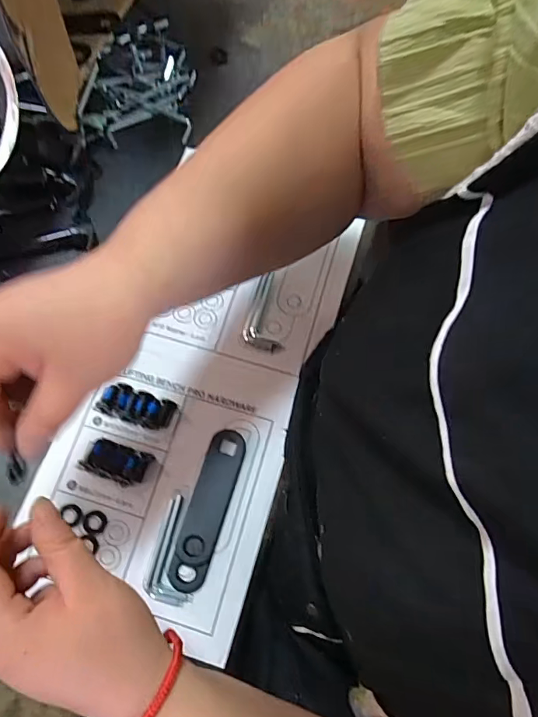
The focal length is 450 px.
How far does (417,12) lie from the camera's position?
266mm

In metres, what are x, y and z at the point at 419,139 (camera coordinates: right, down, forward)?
(0.069, -0.103, 0.275)

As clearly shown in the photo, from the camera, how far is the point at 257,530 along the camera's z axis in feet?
1.122

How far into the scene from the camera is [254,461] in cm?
36.6

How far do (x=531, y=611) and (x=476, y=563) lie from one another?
25mm

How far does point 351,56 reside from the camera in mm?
319

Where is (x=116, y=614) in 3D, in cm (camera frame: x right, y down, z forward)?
(-7.6, 12.8, 18.9)

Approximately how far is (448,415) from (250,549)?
208 mm

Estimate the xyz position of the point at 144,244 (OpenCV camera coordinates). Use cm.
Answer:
(-6.6, -5.3, 23.3)

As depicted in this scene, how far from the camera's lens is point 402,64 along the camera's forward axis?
0.271m

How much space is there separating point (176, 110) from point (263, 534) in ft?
1.457

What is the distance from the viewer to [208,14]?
0.600 m

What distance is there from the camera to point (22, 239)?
424mm

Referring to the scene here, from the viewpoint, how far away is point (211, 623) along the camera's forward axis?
0.302m

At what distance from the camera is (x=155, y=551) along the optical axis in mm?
316

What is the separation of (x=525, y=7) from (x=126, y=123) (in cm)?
39.5
